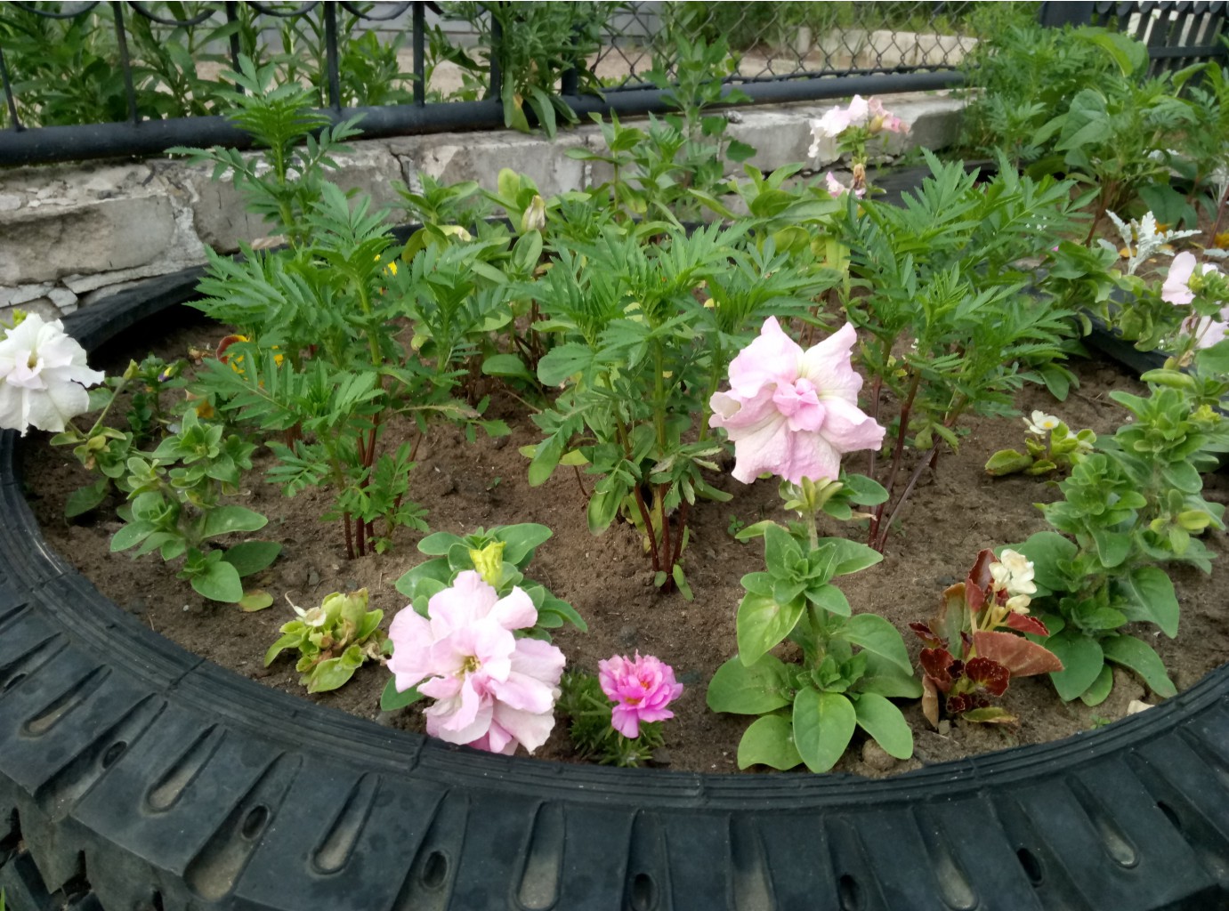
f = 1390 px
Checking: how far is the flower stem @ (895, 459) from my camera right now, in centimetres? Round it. 102 cm
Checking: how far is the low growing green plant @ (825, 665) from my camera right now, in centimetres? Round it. 82 cm
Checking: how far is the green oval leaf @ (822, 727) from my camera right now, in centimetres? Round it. 79 cm
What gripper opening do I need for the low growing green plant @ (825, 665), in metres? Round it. 0.11 m
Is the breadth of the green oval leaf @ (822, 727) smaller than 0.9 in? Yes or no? no
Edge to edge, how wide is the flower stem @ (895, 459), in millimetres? 6 mm
